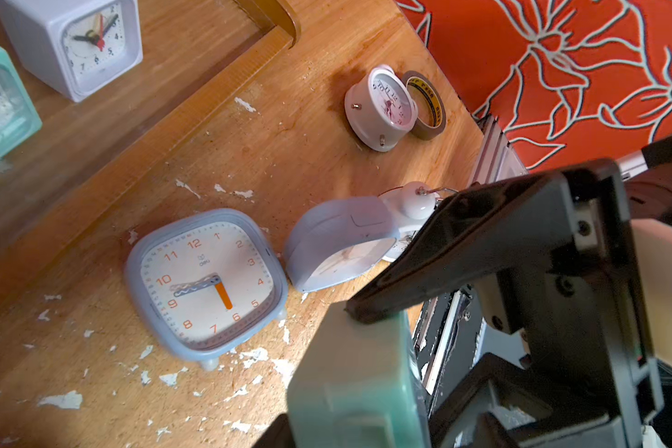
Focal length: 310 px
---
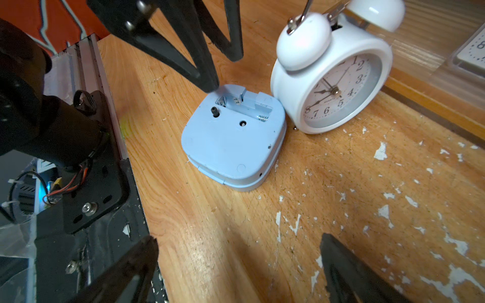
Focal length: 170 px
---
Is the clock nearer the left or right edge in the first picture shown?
left
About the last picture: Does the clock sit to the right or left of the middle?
right
